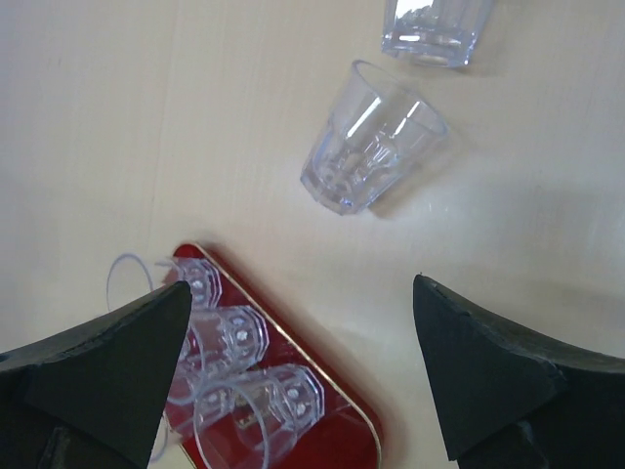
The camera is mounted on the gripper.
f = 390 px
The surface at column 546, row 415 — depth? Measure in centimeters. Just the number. 6.4
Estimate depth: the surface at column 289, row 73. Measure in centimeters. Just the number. 29.3
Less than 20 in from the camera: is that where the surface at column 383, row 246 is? Yes.
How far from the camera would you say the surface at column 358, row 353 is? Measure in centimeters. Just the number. 26.2
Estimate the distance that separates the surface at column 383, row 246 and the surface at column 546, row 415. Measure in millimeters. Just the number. 189
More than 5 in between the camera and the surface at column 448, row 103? Yes.
